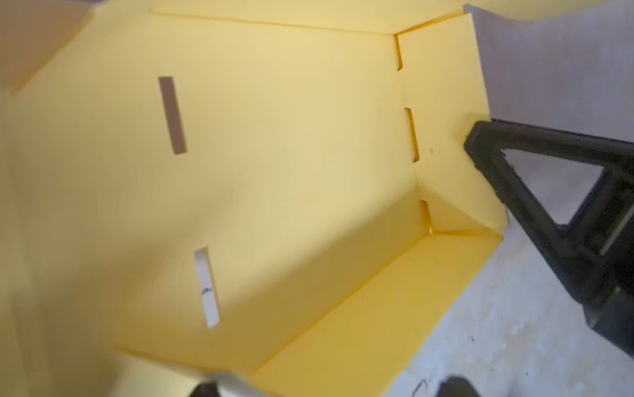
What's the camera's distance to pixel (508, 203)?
217 mm
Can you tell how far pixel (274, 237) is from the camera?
162 mm
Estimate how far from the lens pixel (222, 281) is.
148 mm
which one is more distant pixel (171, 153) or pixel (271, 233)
pixel (271, 233)
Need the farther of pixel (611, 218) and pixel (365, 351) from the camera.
pixel (611, 218)
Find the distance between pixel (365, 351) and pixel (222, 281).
55 mm
